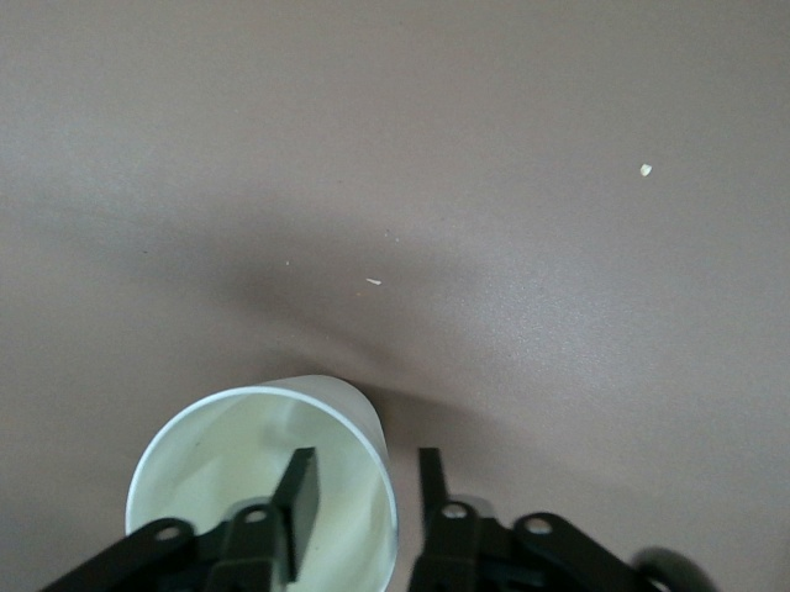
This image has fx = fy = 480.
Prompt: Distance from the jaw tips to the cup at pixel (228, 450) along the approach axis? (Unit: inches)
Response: about 0.7 inches

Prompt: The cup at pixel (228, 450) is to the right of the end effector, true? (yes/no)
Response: no

